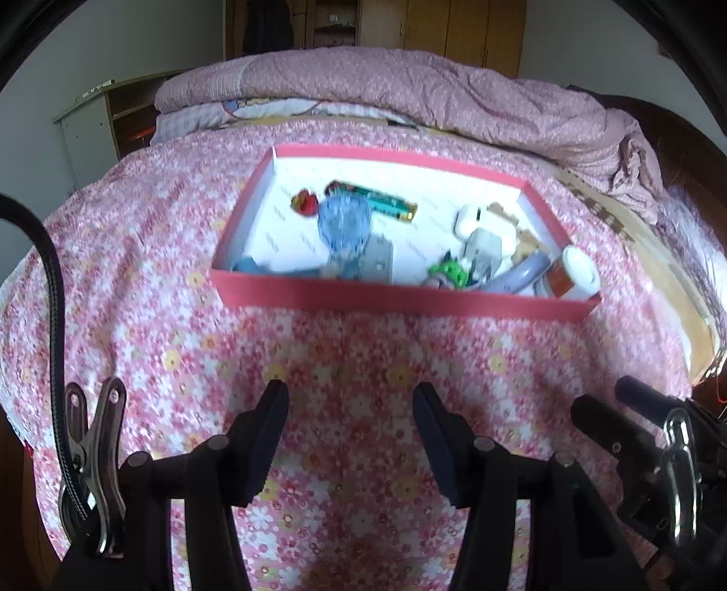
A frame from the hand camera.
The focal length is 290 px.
Operator: How far is the white earbud case located at 468,218 from the purple handle located at 524,274? Round it.
Robot: 6 centimetres
Operator: Say whether the purple handle located at 524,274 is located less than 9.2 centimetres from the camera that shot this. Reply YES or NO.
Robot: NO
Operator: How far into the scene is the green toy located at 449,271, counting from the camera? Round it.
Robot: 18 centimetres
Operator: Measure the straight-line distance from the spot at 351,319 to the green bar located at 371,204. Round it.
Robot: 11 centimetres
Operator: Does the camera see the white earbud case located at 468,218 from a shorter distance than the shallow red box located at 398,300? Reply YES or NO.
Robot: NO
